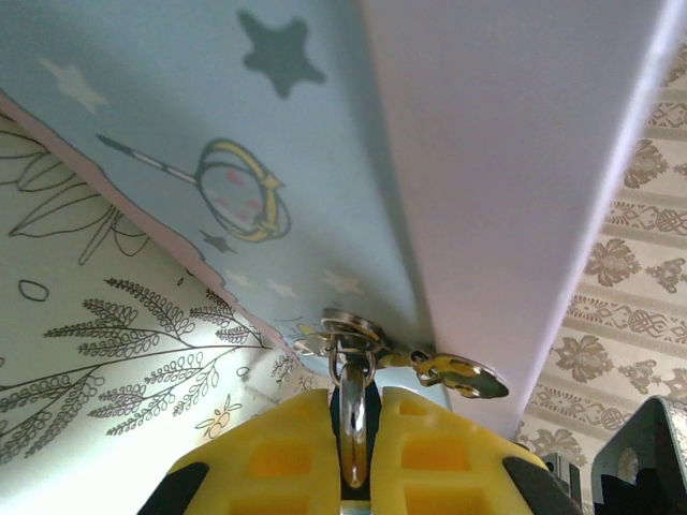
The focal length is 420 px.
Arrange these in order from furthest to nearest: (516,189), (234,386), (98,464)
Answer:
(234,386)
(98,464)
(516,189)

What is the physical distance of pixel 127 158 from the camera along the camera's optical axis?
63 mm

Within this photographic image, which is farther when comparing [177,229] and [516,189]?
[177,229]

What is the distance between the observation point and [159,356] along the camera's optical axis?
10.0cm

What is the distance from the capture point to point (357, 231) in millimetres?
58

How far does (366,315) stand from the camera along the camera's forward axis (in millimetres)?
79

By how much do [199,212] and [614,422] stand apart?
2.228ft

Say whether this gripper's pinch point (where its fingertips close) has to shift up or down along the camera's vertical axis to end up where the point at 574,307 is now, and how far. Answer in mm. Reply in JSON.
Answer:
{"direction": "down", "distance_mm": 37}

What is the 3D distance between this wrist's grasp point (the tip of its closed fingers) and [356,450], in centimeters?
2.4

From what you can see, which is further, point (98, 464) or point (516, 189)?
point (98, 464)

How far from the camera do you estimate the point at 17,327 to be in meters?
0.070

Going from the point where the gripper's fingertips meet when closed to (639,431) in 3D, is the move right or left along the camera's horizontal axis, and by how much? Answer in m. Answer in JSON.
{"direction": "right", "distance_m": 0.080}

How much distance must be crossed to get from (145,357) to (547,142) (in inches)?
3.66

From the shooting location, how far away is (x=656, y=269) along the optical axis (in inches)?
22.05

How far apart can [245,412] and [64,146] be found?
0.101 meters

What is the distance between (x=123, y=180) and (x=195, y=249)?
2.1cm

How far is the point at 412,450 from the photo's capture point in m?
0.070

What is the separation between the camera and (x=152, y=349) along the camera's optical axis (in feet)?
0.318

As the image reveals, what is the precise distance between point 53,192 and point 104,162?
0.013m

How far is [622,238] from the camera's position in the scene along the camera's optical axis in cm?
57.8

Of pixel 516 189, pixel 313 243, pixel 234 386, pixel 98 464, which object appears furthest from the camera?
pixel 234 386

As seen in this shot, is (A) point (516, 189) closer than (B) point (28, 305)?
Yes

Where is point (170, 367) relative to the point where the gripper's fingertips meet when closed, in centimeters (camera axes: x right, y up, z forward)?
(-4.6, 0.7, 1.0)

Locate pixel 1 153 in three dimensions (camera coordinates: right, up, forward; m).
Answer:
(-0.052, 0.016, 0.062)

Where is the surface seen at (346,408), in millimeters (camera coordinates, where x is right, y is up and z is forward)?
(0, -26, 72)

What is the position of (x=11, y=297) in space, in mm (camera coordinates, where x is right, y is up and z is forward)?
(-55, -7, 68)
